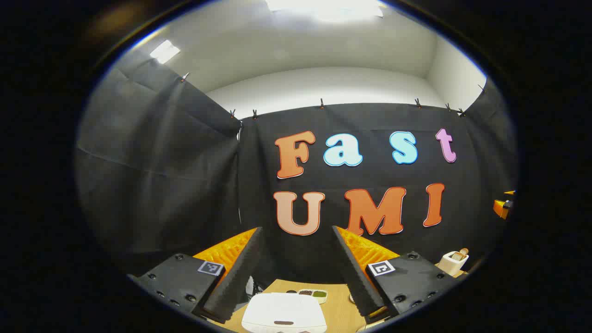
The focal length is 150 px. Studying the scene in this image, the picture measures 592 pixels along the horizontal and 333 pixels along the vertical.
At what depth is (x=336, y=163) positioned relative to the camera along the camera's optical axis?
81.3 centimetres

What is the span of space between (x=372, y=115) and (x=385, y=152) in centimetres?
30.9

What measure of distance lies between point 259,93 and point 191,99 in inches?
32.37

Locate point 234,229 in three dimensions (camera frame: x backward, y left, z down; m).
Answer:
(-0.819, 0.391, 0.449)

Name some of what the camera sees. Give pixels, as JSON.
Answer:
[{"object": "wooden table", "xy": [339, 310]}, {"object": "white chopstick holder", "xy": [452, 262]}, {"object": "white rice cooker", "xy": [284, 315]}]

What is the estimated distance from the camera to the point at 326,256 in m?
0.674

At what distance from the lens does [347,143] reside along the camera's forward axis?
83.1 centimetres

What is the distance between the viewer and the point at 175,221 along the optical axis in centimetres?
43.7

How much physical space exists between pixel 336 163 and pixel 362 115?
1.417 ft

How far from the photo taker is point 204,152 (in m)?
0.700

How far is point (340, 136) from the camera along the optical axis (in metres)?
0.856

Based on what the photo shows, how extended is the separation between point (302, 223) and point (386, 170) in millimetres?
578

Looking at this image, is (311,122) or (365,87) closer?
(311,122)

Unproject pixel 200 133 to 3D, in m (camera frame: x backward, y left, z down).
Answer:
(-0.676, 0.524, -0.211)

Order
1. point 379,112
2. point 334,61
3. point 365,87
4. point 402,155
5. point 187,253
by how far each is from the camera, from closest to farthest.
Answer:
point 187,253 → point 402,155 → point 379,112 → point 365,87 → point 334,61

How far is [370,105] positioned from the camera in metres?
0.865

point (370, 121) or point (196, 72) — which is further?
point (196, 72)

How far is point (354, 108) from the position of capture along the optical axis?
893 millimetres
